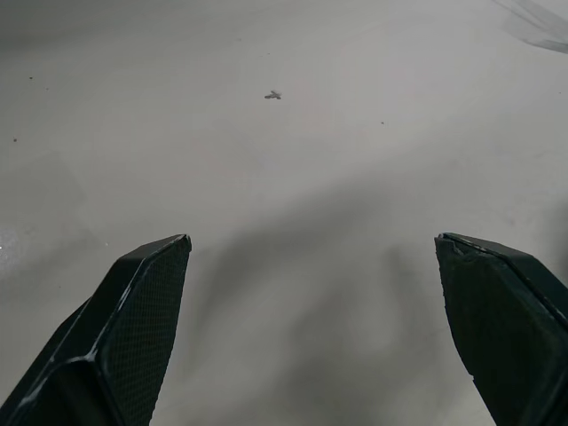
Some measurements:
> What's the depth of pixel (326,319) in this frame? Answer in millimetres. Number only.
125
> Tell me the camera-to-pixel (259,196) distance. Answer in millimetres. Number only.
152
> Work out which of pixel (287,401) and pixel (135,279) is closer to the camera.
pixel (135,279)
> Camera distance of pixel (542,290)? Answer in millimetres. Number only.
63
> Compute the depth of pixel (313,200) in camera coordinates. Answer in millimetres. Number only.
154
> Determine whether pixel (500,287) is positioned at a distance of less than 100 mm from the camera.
yes
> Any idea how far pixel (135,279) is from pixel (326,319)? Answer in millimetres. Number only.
76
